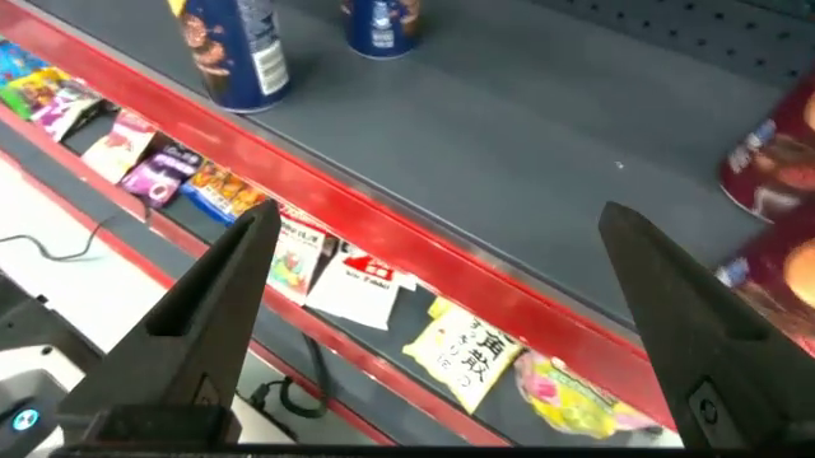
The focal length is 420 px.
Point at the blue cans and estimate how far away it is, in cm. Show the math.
Position in the image: (236, 51)
Edge pixels: (194, 60), (279, 39)
Size in pixels = √((279 − 194)² + (60 − 39)²) = 88 px
Physical size ≈ 5.8 cm
Depth = focal length × physical size / size in pixels = 420 × 5.8 / 88 = 27.7 cm
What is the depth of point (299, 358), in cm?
101.5
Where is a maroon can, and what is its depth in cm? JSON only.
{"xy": [777, 166], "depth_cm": 25.9}
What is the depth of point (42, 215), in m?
1.28
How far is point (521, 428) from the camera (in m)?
0.58
